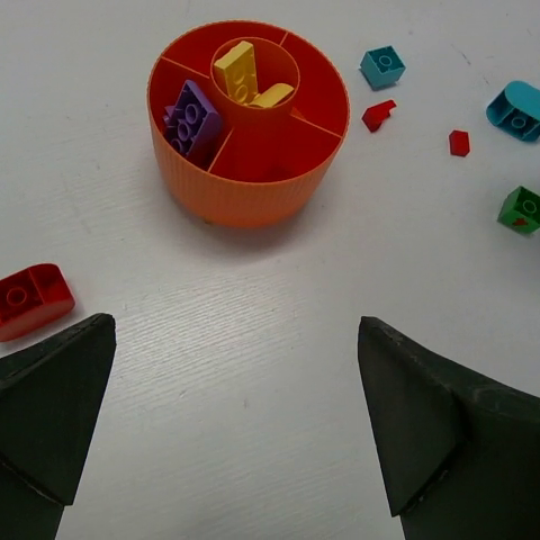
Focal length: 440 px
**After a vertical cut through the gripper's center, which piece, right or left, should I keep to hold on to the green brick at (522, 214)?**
right

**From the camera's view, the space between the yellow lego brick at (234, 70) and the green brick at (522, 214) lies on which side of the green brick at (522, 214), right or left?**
left

